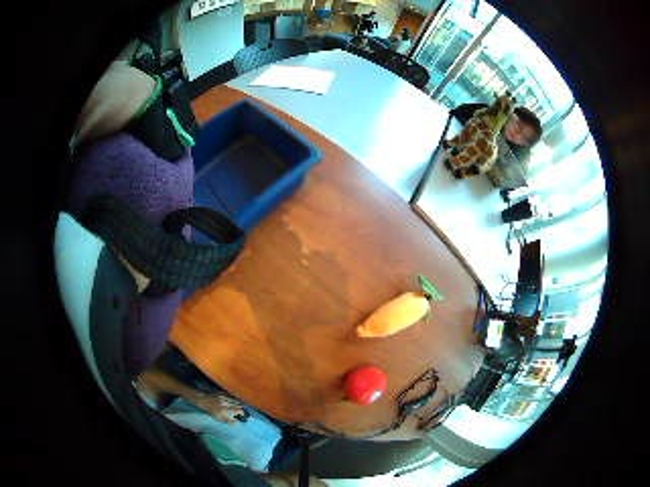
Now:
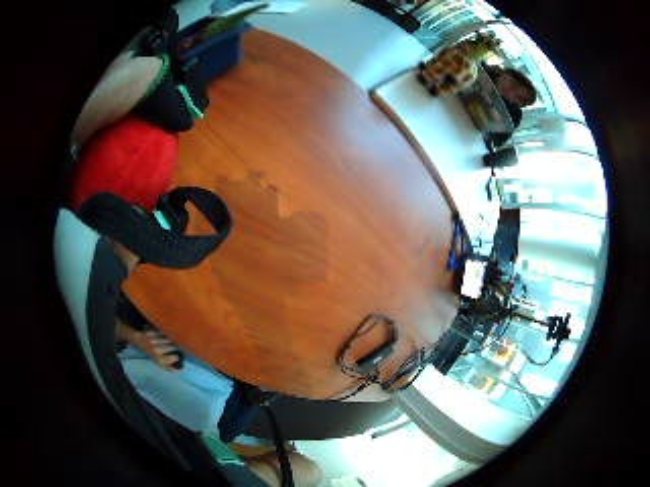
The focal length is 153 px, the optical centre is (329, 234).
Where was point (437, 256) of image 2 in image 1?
[465, 323]
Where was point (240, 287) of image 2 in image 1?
[330, 373]
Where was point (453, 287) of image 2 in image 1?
[480, 342]
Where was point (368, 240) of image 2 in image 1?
[415, 329]
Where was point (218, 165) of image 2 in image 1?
[312, 294]
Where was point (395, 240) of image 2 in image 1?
[433, 324]
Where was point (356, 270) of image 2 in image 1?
[407, 351]
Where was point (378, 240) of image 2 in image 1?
[422, 327]
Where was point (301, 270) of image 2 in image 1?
[372, 358]
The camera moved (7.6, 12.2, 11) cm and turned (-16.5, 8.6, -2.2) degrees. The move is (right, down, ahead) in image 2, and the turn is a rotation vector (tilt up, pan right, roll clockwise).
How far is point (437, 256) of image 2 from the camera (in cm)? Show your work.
Match in image 1: (465, 323)
Lens distortion: too large to triangulate
Depth ≈ 33.6 cm
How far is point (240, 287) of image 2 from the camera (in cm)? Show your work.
Match in image 1: (330, 373)
Lens distortion: too large to triangulate
Depth ≈ 19.0 cm
